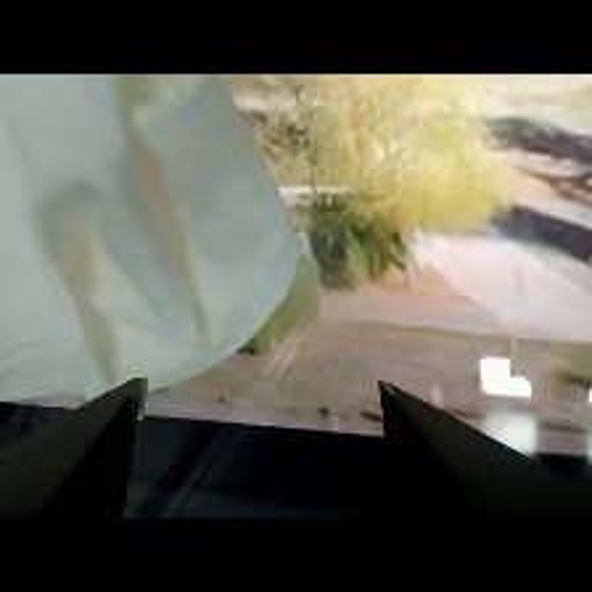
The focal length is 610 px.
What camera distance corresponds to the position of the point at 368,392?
0.209m

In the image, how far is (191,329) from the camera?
22.5cm

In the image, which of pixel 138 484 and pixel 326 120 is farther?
pixel 138 484

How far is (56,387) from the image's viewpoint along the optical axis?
255 millimetres

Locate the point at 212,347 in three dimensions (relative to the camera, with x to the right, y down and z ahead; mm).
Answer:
(-16, 7, 226)

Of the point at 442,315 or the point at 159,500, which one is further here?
the point at 159,500

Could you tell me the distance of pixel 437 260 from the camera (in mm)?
181

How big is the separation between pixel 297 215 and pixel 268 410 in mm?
78

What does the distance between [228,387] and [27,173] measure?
107mm

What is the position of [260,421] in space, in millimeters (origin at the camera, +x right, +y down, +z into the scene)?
(1, 36, 235)

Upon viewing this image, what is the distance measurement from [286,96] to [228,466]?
147mm

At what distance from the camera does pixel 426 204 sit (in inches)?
6.93

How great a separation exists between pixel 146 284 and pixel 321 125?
0.276 feet

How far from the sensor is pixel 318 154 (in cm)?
18.2

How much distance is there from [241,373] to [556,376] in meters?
0.106

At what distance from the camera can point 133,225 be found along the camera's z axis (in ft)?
0.692

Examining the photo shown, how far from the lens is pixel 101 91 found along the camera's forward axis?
0.639ft

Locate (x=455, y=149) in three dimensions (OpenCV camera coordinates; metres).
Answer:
(0.055, -0.050, 0.167)

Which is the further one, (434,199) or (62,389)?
(62,389)

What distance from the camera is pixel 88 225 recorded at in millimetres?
217

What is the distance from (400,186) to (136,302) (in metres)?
0.104
